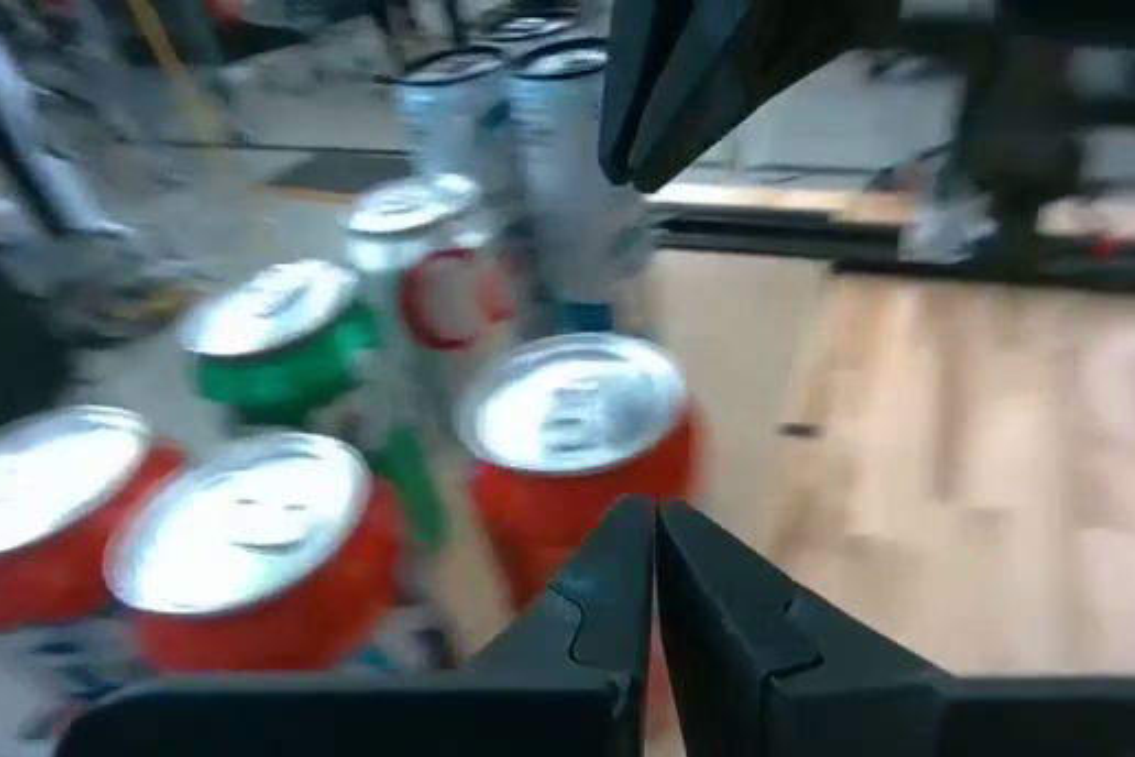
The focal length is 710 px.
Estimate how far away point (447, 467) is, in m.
0.339
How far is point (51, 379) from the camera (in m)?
2.171
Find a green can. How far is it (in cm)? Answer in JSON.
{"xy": [280, 337], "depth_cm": 22.0}
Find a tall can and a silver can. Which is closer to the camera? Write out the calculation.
Tall can: at (12, 516), depth ≈ 17.4 cm
Silver can: at (436, 282), depth ≈ 27.7 cm
Compare the depths: 17.4 < 27.7
Answer: tall can
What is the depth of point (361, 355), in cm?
23.6
